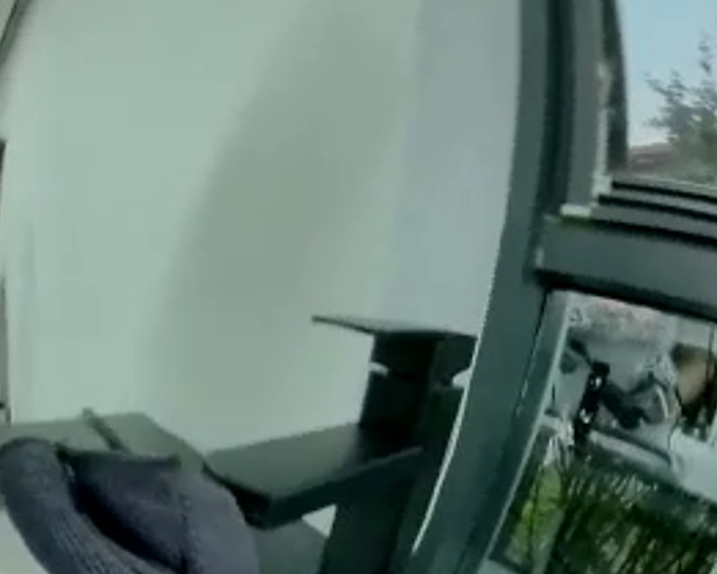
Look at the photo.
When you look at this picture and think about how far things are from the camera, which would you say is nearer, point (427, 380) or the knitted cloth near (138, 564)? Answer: The knitted cloth near (138, 564).
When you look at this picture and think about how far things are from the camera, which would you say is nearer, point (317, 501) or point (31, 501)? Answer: Point (31, 501).
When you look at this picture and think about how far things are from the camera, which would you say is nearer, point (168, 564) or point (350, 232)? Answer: Point (168, 564).
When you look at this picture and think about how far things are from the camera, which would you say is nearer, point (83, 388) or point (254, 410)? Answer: Point (254, 410).
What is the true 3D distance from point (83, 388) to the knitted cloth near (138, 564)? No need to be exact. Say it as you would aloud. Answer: Eighty-eight centimetres.
